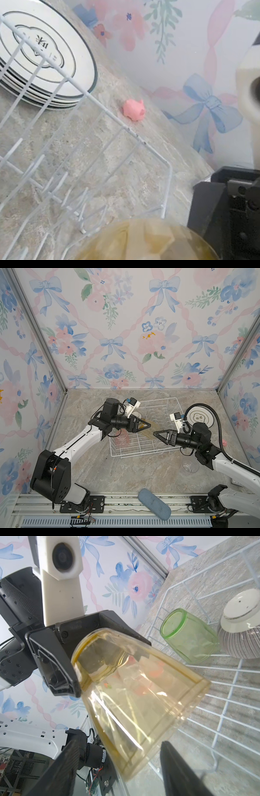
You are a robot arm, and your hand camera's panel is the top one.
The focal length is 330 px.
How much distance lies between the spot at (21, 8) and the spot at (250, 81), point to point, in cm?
43.3 centimeters
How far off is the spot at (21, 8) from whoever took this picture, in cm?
50.3 centimeters
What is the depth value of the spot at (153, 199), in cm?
51.1 centimeters
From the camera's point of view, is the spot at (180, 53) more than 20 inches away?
yes
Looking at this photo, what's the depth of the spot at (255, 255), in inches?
7.5 inches
